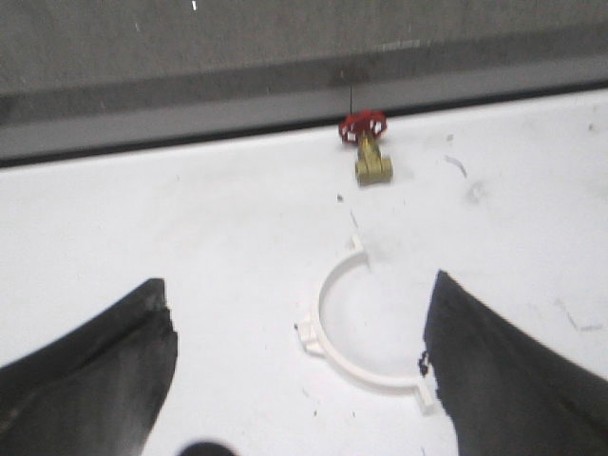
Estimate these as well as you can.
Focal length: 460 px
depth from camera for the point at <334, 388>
333 millimeters
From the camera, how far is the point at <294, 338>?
360 millimeters
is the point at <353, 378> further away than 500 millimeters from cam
nope
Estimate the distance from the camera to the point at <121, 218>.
458 millimeters
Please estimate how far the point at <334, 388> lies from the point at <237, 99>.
303 millimeters
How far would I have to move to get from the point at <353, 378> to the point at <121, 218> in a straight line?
272 millimeters
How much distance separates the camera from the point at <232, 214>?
452 millimeters
